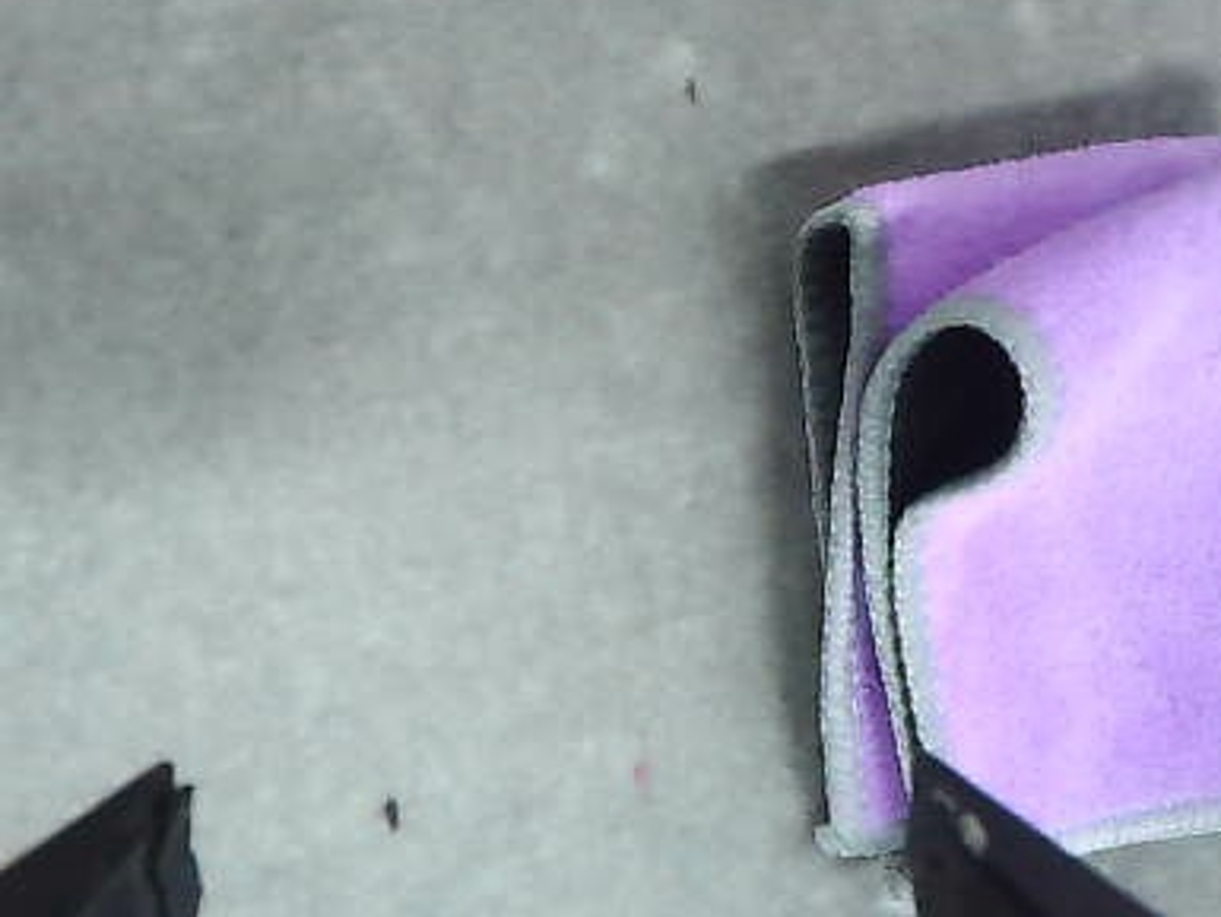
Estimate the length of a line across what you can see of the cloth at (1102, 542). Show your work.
True span ≈ 13.0 cm
Edge pixels: (1083, 150), (1117, 841)
Span in the image = √((1117 − 1083)² + (841 − 150)²) = 692 px
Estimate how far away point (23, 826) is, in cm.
20.3
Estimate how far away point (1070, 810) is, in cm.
26.8
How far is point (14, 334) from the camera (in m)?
0.197
